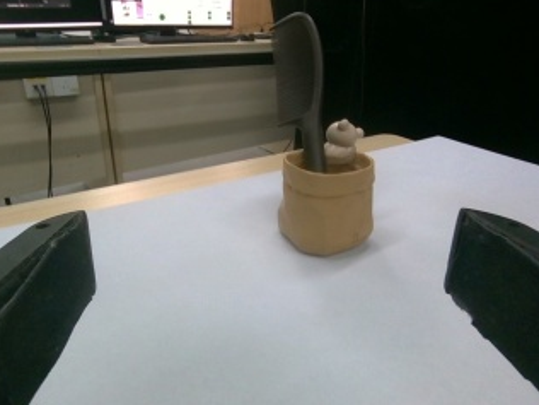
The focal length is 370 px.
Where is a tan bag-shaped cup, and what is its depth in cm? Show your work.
Location: (326, 207)
Endpoints: (282, 203), (371, 205)
Size in the image = sqrt((371 - 282)^2 + (205 - 203)^2) = 89 px
Physical size ≈ 7.4 cm
Depth = focal length * physical size / size in the image = 370 * 7.4 / 89 = 30.8 cm
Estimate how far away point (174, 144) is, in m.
1.582
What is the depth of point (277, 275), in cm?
29.5
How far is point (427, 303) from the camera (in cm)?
26.9
